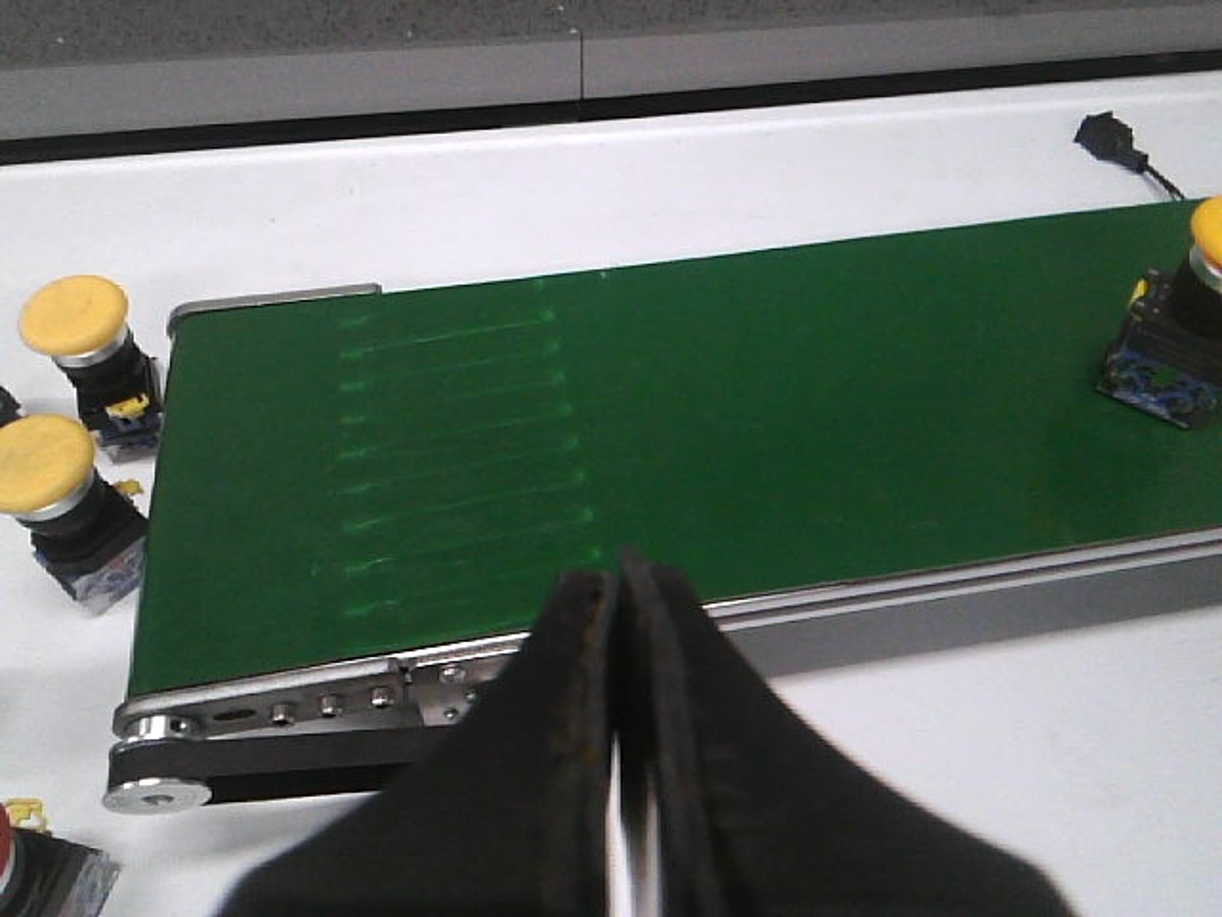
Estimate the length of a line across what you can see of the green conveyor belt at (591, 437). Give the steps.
Real size ≈ 33.8 cm
Endpoints: (153, 507), (1098, 358)
Size in pixels = √((1098 − 153)² + (507 − 358)²) = 957 px
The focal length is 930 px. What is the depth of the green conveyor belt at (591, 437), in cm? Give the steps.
Depth = focal length × real size / size in pixels = 930 × 33.8 / 957 = 32.8 cm
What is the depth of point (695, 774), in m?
0.072
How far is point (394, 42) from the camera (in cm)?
49.0
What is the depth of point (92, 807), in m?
0.317
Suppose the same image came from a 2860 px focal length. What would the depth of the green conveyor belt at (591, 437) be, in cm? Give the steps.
Depth = focal length × real size / size in pixels = 2860 × 33.8 / 957 = 101.0 cm
